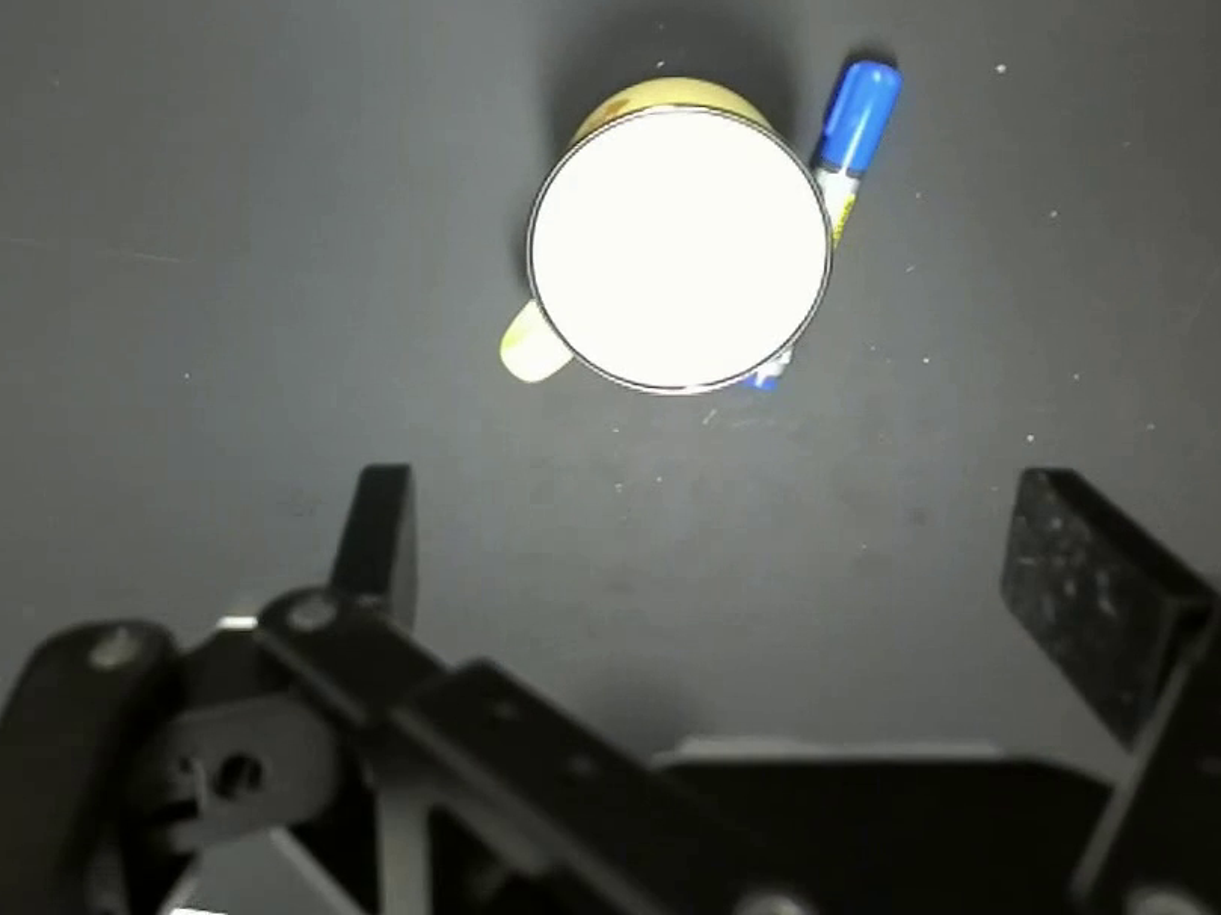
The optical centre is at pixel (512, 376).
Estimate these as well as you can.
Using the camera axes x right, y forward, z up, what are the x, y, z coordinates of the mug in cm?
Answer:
(5.2, 35.3, 4.7)
